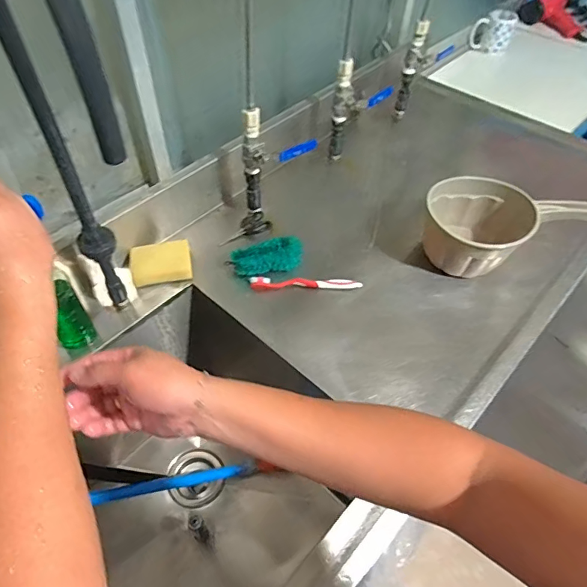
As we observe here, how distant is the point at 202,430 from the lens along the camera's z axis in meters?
0.36

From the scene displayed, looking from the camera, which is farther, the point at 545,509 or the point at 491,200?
the point at 491,200

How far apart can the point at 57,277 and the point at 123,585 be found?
54.6 cm

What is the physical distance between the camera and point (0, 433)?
24.8 centimetres

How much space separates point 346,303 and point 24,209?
0.55 meters

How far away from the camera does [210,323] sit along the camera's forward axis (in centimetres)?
82.8

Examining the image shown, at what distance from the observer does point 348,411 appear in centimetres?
36.1

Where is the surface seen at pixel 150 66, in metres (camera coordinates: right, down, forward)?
(-0.231, -0.360, 0.738)

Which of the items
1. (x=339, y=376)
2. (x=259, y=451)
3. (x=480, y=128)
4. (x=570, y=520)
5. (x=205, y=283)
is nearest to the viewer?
(x=570, y=520)

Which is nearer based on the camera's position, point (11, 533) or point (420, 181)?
point (11, 533)

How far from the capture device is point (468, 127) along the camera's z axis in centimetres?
119.7

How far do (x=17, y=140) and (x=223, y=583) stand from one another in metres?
0.94

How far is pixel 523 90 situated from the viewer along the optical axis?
1.43 m

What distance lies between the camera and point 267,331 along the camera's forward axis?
28.13 inches

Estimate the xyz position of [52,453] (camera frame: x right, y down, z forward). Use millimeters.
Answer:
(-144, 96, 257)

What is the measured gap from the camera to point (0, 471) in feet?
0.79

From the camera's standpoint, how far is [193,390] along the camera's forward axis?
35.6 centimetres

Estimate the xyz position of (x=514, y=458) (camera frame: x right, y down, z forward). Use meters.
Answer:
(0.160, 0.122, 0.328)

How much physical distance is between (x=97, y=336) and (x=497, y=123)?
1.04 meters

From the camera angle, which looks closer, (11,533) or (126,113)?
(11,533)

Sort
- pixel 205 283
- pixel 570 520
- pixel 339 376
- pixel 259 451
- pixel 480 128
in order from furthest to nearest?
pixel 480 128, pixel 205 283, pixel 339 376, pixel 259 451, pixel 570 520

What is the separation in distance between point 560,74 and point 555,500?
5.086 feet

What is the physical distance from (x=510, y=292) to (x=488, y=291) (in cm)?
3.9
